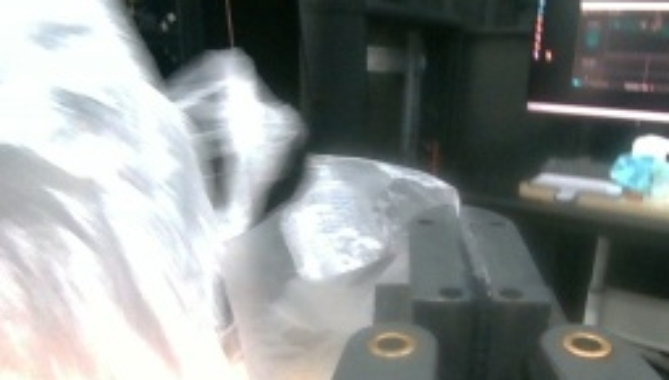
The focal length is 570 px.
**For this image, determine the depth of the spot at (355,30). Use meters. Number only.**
1.590

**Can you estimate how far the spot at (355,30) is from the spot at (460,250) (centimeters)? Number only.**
155.9

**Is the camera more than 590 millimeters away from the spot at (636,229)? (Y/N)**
Y

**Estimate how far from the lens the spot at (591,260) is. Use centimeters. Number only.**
154.5

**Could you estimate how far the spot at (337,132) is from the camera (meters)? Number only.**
1.668

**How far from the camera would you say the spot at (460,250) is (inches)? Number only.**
3.7

